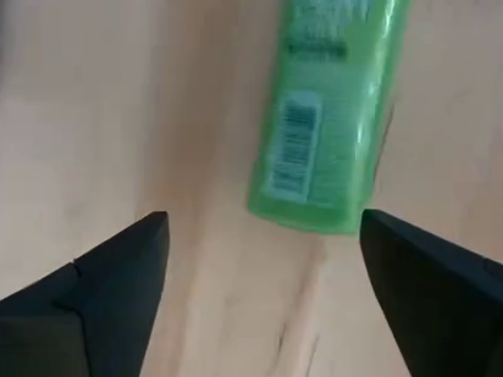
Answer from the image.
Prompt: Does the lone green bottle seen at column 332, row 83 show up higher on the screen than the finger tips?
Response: yes

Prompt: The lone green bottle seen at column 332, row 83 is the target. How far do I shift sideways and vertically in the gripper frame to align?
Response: right by 1.7 cm, up by 3.8 cm

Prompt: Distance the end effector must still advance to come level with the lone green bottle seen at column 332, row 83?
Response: 1.8 cm

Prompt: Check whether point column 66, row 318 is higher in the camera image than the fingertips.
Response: no

